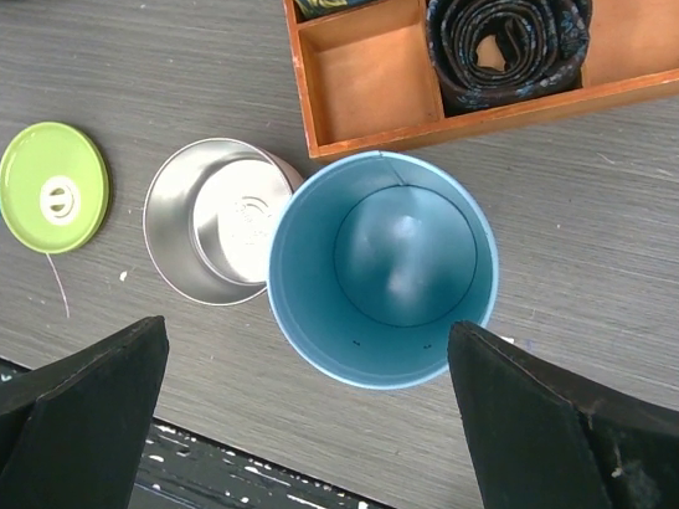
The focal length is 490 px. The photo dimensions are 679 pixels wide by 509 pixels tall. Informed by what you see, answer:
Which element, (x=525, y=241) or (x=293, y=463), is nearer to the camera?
(x=525, y=241)

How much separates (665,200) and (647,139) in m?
0.042

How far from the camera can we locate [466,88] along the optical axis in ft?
0.993

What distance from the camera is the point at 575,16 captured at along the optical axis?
0.918ft

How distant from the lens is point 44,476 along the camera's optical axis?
8.0 centimetres

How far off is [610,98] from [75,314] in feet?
1.481

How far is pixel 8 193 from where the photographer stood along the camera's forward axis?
0.425m

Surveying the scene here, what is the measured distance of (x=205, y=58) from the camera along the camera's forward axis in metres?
0.395

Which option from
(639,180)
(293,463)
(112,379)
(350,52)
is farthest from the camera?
(293,463)

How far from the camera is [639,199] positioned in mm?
335

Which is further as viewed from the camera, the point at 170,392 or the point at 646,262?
the point at 170,392

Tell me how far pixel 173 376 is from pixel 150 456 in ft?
0.258

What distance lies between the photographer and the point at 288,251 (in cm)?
25.2

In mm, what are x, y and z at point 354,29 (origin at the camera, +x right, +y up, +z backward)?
(10, 157, -345)

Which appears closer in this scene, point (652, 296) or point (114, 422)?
point (114, 422)

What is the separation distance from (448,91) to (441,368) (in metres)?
0.170

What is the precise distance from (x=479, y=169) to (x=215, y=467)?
0.324 meters

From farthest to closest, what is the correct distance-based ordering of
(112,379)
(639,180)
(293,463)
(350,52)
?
(293,463) > (350,52) > (639,180) > (112,379)

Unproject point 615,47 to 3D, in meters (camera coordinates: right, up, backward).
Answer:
(0.180, 0.135, -0.331)

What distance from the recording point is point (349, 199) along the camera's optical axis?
12.89 inches

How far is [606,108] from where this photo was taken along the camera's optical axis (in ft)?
1.099

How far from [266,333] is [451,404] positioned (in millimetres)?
153

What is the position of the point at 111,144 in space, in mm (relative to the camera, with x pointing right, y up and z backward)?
(-199, 96, -416)
